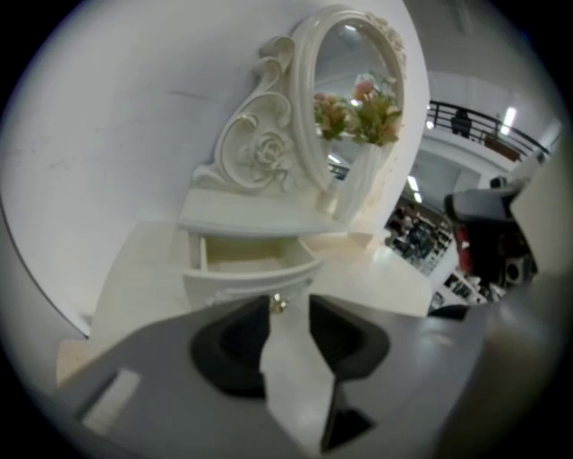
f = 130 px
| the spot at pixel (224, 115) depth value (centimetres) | 19 |
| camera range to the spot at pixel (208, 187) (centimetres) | 21 |
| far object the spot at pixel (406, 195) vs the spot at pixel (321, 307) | spot at pixel (406, 195) |
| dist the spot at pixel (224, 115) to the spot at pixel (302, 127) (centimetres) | 15 |
